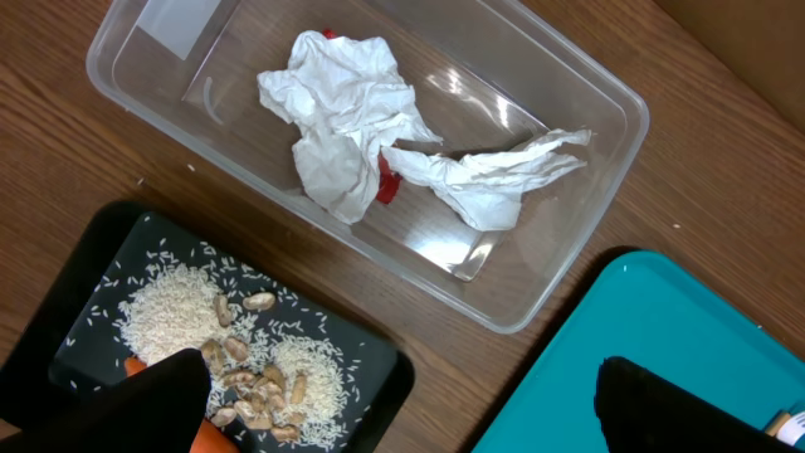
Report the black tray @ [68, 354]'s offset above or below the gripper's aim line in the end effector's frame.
16.4 cm down
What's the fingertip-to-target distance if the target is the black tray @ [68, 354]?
36.5 cm
